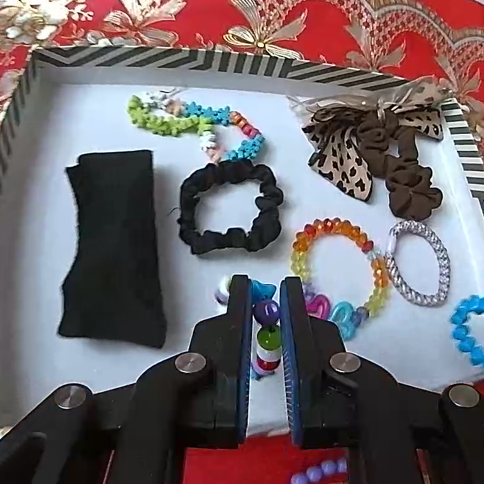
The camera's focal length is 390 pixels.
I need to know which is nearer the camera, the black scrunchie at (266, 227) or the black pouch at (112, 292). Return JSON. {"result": "black pouch"}
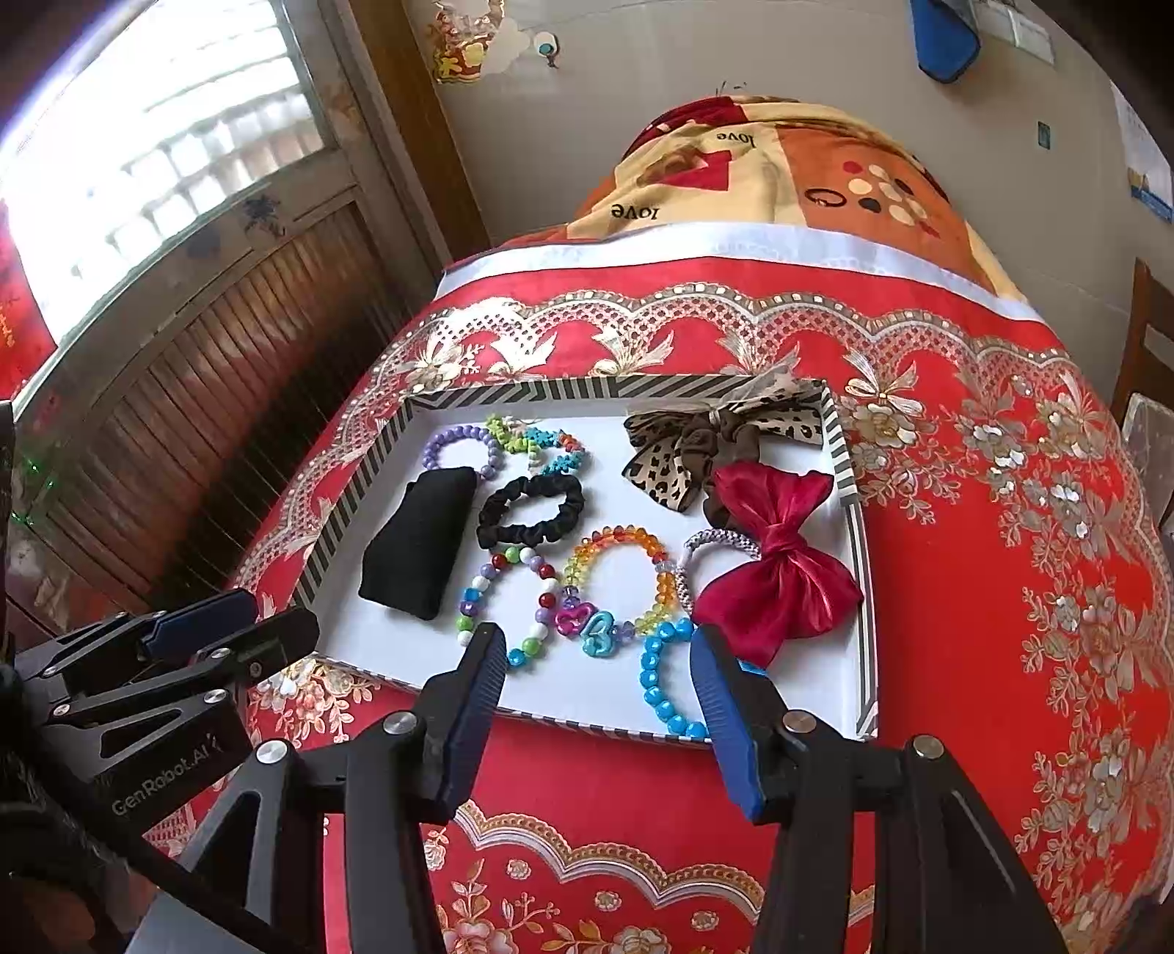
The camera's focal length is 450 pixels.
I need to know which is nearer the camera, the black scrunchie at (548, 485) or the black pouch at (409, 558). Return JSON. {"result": "black pouch"}
